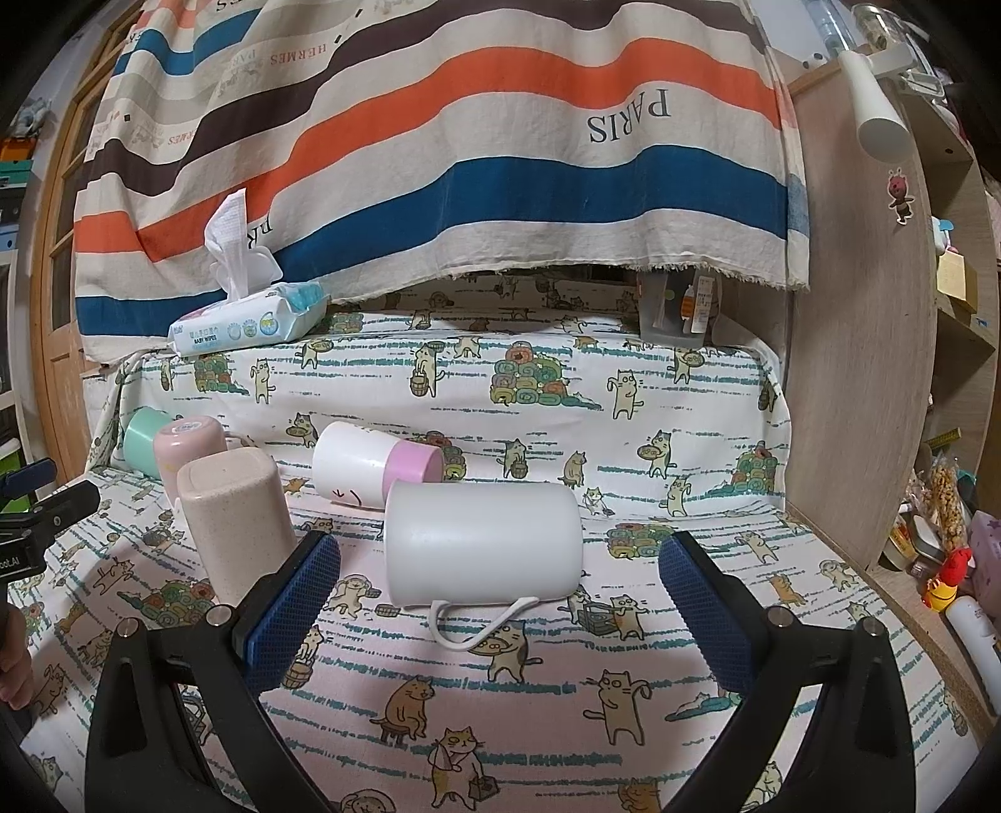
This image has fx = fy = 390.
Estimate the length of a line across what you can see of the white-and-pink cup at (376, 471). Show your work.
True size: about 6.9 cm
Endpoints: (368, 508), (386, 433)
Apparent size = sqrt((386 - 368)^2 + (508 - 433)^2) = 77 px
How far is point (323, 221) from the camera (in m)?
0.389
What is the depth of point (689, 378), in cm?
37.2
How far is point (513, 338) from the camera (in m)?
0.376
